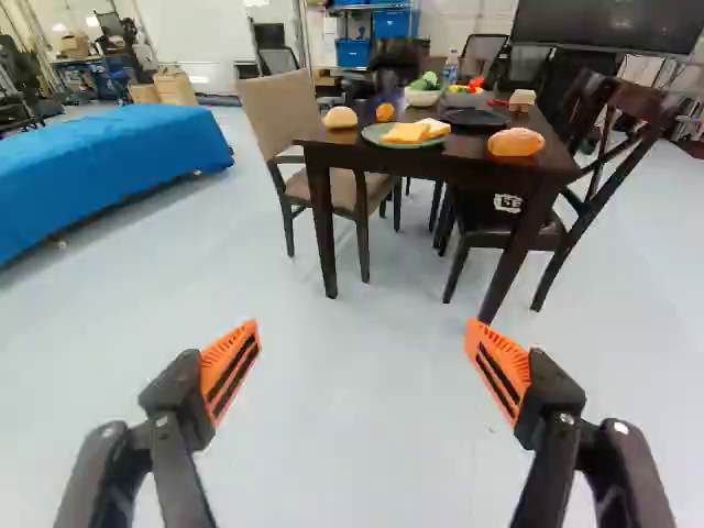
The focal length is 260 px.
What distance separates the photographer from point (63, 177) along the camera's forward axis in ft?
4.617

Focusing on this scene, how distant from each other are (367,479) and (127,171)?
7.252 feet

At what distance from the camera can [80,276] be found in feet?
4.474

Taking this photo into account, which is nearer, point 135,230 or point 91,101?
point 135,230

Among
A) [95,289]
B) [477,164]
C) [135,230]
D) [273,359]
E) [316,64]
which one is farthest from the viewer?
[316,64]

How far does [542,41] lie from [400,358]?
3.944 meters

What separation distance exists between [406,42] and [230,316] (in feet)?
10.631

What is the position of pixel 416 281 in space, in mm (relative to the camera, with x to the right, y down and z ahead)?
(269, 28, 1309)

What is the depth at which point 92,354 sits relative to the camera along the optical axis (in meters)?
1.030

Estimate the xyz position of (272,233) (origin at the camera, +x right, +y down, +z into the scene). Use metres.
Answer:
(-0.566, -0.261, 1.645)

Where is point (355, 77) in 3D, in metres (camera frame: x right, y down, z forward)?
(-0.090, -2.702, 3.551)

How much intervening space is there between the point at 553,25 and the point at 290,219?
3.715 meters

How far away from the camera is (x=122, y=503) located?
0.090 m

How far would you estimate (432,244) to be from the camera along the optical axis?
1.537m

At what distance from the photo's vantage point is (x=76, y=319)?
1.159m

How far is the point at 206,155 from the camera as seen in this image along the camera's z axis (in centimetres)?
210.8

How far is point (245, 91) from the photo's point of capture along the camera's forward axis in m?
0.929

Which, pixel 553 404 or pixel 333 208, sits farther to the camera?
pixel 333 208

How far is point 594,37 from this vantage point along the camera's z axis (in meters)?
2.616

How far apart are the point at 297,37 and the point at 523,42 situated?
312.3cm

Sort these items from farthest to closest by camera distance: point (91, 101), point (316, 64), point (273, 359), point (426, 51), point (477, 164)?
point (91, 101), point (316, 64), point (426, 51), point (273, 359), point (477, 164)

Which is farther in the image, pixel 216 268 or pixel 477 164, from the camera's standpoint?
pixel 216 268

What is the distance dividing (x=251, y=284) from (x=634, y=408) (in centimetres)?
158.8
